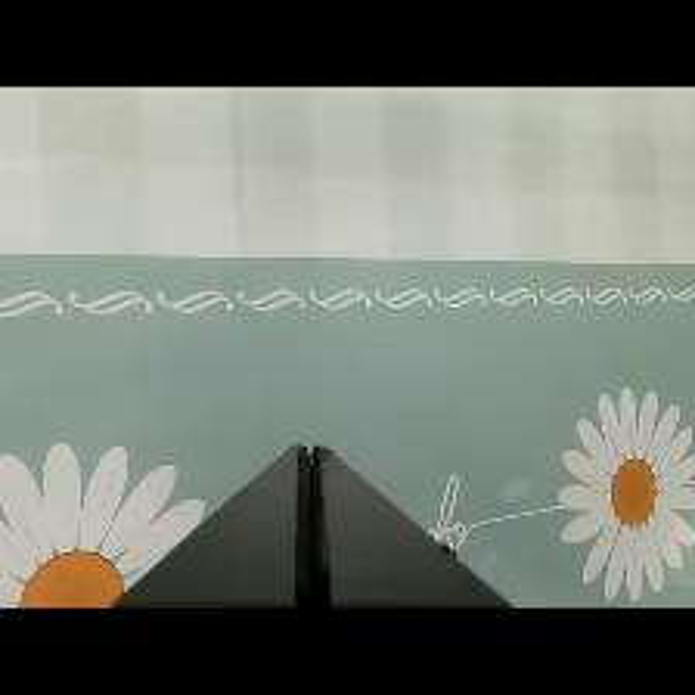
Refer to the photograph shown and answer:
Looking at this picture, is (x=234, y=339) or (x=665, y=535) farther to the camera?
(x=665, y=535)

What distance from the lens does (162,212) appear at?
0.306 meters

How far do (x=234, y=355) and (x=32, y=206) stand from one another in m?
0.099

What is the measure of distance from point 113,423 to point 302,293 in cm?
10.1

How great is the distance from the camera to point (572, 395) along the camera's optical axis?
1.359ft

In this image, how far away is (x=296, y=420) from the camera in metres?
0.333

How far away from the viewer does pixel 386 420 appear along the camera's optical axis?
35.5 centimetres

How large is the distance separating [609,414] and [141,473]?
271 millimetres

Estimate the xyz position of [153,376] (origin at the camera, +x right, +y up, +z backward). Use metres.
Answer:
(-0.069, -0.007, -0.303)

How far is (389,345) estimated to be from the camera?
35.7 cm

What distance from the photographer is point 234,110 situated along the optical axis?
1.057 feet

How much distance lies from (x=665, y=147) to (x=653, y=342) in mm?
122

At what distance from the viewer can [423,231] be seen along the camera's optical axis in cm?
36.8

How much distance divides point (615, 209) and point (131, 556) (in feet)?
1.078

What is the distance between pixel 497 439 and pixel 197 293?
0.176m

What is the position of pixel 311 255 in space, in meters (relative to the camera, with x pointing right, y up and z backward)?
(-0.005, 0.047, -0.339)

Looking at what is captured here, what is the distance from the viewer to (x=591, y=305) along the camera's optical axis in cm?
42.3

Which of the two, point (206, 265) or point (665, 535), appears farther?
point (665, 535)

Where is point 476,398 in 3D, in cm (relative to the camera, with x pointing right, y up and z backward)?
(7.8, -2.0, -38.2)

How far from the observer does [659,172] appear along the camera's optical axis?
0.454m
